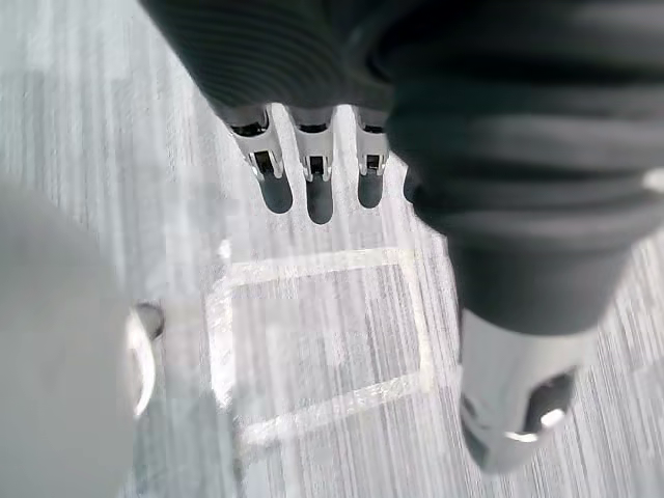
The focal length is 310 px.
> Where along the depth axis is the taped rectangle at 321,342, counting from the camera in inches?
~22.1in.
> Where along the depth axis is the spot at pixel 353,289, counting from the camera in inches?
~23.9in.
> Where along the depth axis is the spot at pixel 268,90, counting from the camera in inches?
~2.8in.
